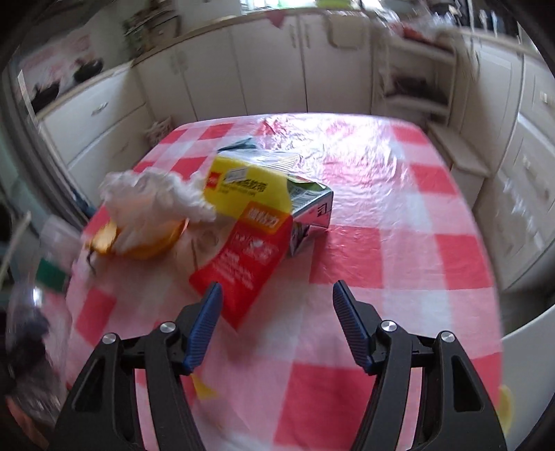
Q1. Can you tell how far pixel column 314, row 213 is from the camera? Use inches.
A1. Its depth is about 5.6 inches.

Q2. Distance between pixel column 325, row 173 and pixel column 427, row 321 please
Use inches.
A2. Straight line: 6.7 inches.

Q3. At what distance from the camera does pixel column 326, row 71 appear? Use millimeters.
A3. Looks like 866 millimeters.

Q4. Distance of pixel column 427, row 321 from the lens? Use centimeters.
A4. The camera is 10.7 centimeters from pixel column 427, row 321.

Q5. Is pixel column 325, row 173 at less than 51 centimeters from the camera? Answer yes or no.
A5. Yes

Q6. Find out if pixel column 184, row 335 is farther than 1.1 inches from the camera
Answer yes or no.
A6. Yes

